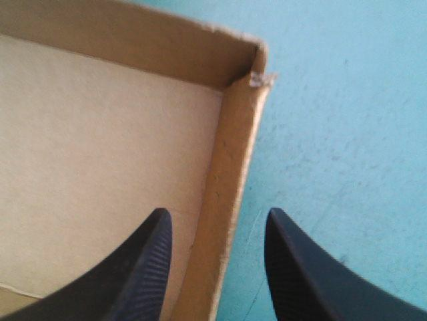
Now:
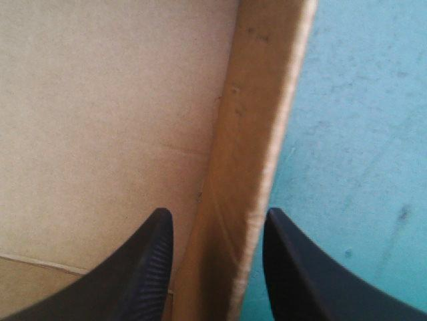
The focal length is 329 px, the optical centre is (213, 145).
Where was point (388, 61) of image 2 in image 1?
[325, 150]
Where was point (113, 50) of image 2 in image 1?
[130, 139]
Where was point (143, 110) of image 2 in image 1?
[150, 181]
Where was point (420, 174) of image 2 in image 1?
[353, 231]
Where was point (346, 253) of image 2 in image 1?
hidden
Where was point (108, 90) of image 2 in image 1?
[125, 167]
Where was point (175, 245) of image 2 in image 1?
[171, 286]
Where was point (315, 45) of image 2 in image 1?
[273, 138]
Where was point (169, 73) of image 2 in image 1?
[170, 155]
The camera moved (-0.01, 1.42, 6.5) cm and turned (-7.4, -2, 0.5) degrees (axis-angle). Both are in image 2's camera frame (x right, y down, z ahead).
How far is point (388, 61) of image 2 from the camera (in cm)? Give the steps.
Match in image 1: (325, 150)
Lens distortion: small
Without the rotation = (325, 150) rotated by (7.4, 2, -0.5) degrees = (339, 106)
Parallax in x = 339 - 388 = -49 px
Pixels from centre = 339 - 213 = 126 px
Depth = (focal length × move right - pixels from centre × move ahead) / parallax = (329 × (-0.01) - 126 × 6.5) / (-49) = (-3.29 - 819) / (-49) = -822.29 / (-49) = 16.8 cm
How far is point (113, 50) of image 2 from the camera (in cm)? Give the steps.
Match in image 1: (130, 139)
Lens distortion: small
Without the rotation = (130, 139) rotated by (7.4, 2, -0.5) degrees = (141, 97)
Parallax in y = 97 - 50 = 47 px
Pixels from centre = 97 - 145 = -48 px
Depth = (focal length × move down - pixels from centre × move ahead) / parallax = (329 × 1.42 - (-48) × 6.5) / 47 = (467.18 - (-312)) / 47 = 779.18 / 47 = 16.6 cm
